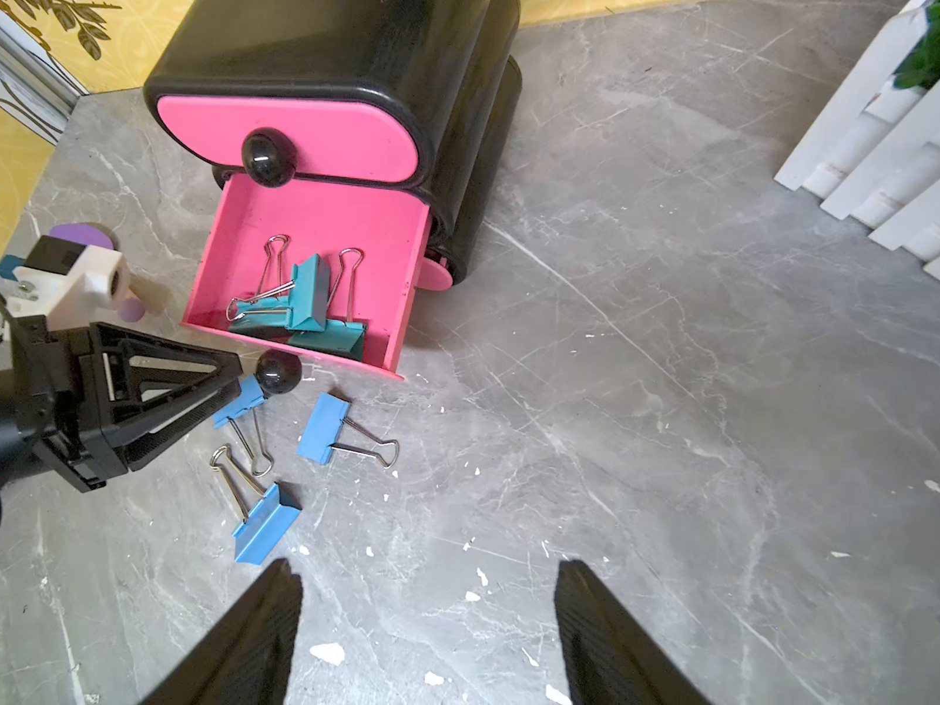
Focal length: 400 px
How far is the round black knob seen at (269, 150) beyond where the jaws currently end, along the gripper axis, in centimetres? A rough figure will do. About 19 centimetres, forward only.
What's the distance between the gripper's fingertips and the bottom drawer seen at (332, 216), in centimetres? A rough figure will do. It measures 27 centimetres.
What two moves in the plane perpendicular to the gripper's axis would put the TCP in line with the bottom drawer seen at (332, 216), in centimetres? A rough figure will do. Aligning the claw with the bottom drawer seen at (332, 216) in the gripper's frame takes 7 centimetres left and 4 centimetres up.
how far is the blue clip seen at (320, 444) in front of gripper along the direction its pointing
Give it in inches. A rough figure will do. Around 8 inches forward.
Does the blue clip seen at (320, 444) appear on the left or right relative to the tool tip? From what I can see, left.
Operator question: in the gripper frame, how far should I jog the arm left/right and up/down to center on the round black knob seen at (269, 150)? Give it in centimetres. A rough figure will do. The gripper should go 9 centimetres left and 8 centimetres up.
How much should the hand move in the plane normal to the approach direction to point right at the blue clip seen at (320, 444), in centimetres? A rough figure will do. The sideways and vertical offset from the gripper's axis to the blue clip seen at (320, 444) is 8 centimetres left and 12 centimetres down.
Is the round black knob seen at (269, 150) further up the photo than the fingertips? Yes.
